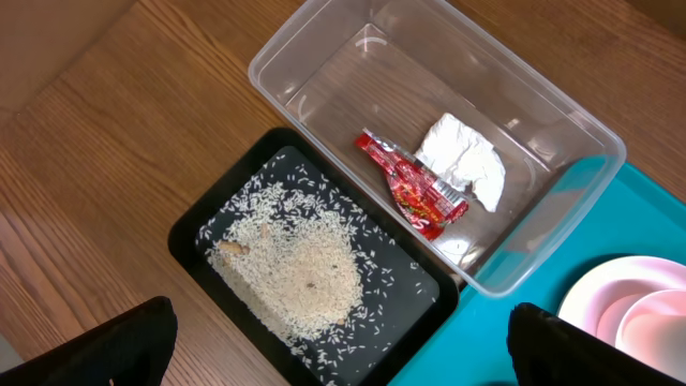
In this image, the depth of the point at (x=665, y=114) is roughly 41 centimeters.
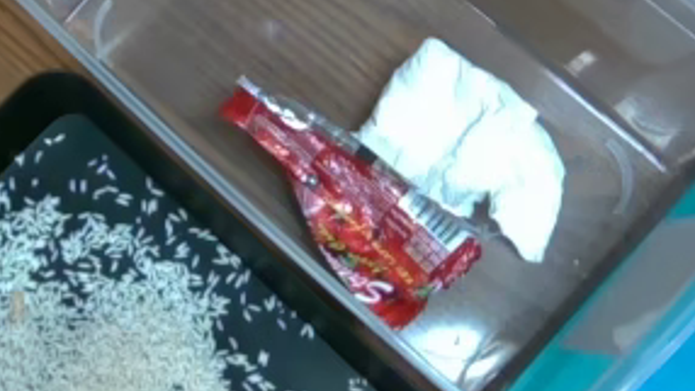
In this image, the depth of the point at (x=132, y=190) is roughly 40 centimeters.
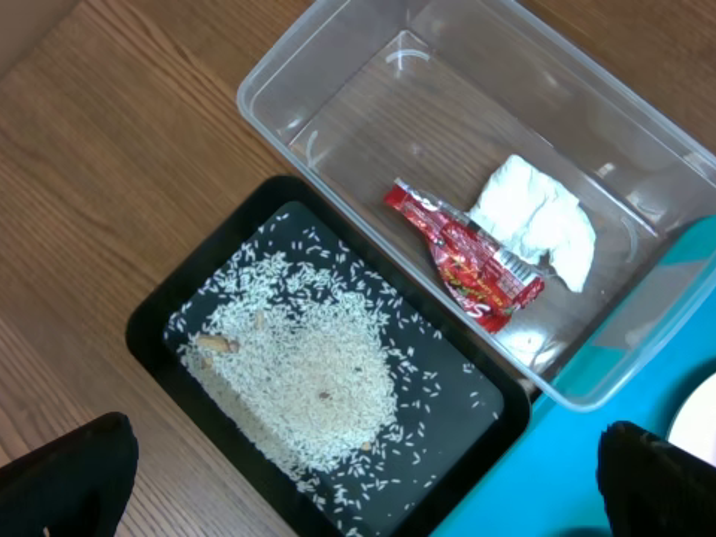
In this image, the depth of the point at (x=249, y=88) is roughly 34 centimeters.
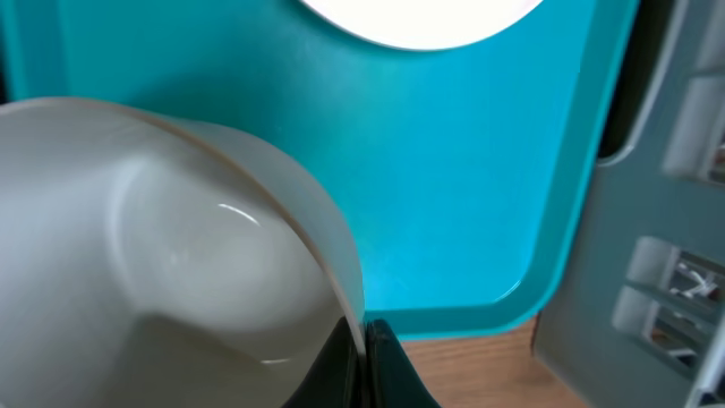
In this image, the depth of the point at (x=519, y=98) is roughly 22 centimeters.
